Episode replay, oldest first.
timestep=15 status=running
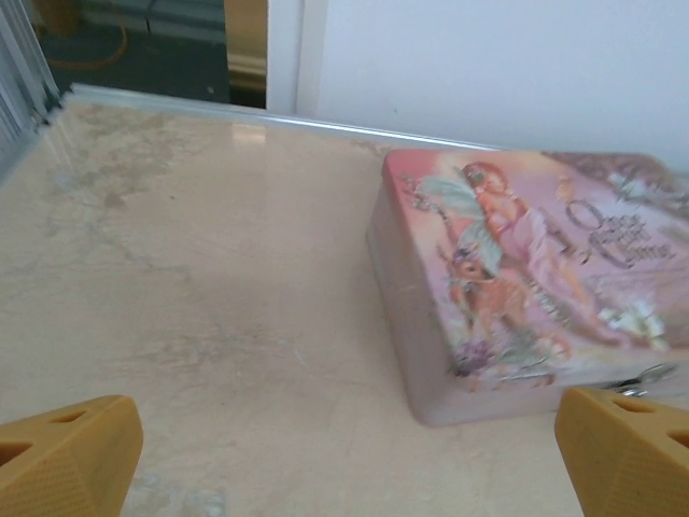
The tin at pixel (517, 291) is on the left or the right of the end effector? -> right
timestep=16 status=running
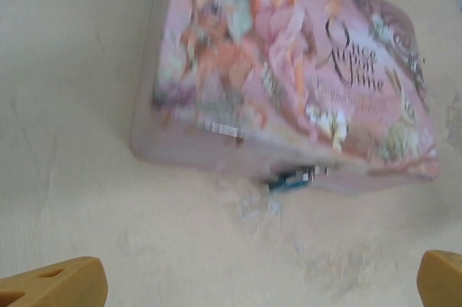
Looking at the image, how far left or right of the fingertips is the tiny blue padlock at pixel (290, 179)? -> right by 1.0 in
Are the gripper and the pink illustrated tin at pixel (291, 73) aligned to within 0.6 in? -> no
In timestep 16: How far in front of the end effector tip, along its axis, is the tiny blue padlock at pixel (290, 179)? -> about 5.3 in
